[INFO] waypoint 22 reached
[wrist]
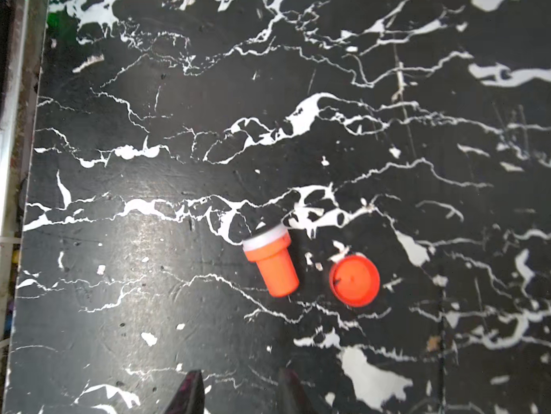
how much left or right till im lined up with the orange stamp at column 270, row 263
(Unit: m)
0.014 m to the right, more or less.
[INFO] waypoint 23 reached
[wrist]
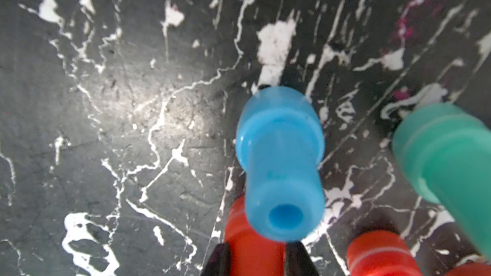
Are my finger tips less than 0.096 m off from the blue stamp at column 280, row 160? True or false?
true
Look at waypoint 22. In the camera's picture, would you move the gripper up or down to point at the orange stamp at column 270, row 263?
Should be up.
